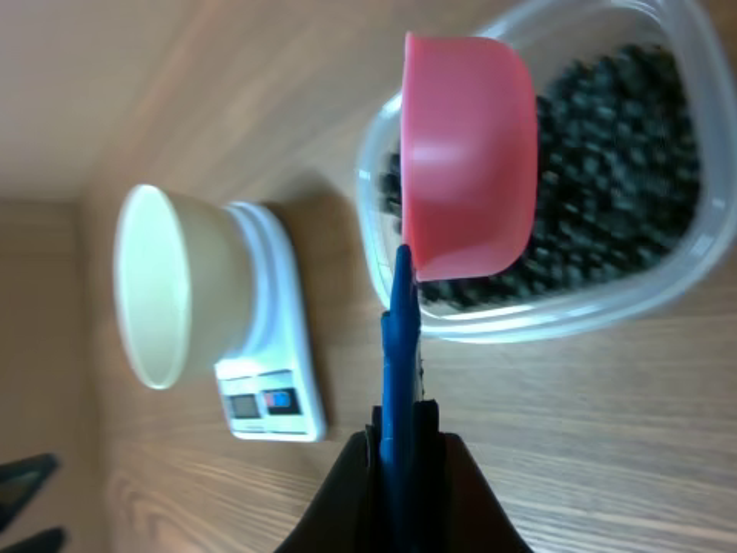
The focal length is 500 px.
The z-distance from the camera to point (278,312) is 42cm.
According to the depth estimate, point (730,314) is 19cm from the camera.
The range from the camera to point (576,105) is 20cm.
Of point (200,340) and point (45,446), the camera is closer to point (200,340).
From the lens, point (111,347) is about 94cm away.
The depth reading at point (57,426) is 103cm.
